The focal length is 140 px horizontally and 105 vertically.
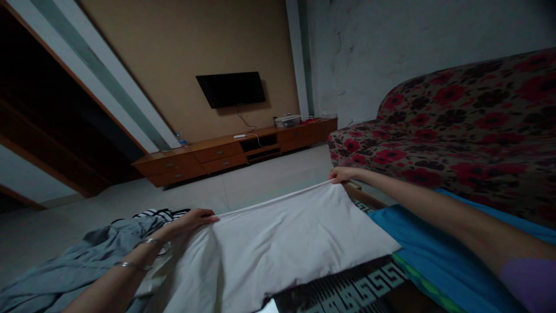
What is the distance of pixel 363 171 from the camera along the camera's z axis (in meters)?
0.35

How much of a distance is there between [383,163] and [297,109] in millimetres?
1876

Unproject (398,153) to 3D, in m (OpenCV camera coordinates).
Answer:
(0.697, -0.059, 0.795)

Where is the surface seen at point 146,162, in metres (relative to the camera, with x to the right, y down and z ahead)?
(-1.438, 0.026, 1.455)

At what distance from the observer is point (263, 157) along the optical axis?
1.93 meters

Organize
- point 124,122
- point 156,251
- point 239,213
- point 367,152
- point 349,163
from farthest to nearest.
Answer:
1. point 124,122
2. point 349,163
3. point 367,152
4. point 239,213
5. point 156,251

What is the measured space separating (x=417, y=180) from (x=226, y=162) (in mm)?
1719

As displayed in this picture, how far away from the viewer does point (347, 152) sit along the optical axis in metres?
1.04

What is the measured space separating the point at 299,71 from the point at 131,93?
6.359 feet

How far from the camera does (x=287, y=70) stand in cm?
182.3

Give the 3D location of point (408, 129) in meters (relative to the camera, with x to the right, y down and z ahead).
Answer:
(1.052, -0.341, 1.107)

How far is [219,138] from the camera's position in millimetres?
1832

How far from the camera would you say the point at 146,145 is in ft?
5.27

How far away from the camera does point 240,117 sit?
188.9cm

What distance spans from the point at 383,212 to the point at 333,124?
1.97 m

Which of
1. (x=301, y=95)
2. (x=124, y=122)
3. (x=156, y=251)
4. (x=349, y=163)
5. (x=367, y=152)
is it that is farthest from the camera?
(x=301, y=95)

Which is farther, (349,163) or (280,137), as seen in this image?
(280,137)

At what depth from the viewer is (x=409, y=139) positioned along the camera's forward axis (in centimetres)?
96.6

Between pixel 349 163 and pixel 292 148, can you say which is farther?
pixel 292 148

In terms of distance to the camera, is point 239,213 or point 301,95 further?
point 301,95

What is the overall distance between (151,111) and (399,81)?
8.279ft

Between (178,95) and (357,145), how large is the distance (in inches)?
76.30

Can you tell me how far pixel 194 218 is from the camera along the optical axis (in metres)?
0.36
